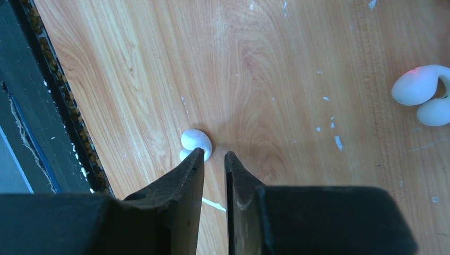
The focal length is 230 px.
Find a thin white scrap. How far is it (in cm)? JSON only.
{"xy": [214, 204], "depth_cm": 18.1}
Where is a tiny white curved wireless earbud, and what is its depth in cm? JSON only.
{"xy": [196, 142], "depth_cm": 15.9}
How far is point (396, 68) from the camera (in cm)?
10.8
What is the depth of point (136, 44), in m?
0.166
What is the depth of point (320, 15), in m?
0.114
